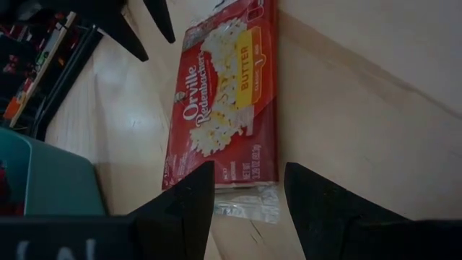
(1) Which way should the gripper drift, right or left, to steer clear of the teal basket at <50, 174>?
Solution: right
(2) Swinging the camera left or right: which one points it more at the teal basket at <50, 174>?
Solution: left
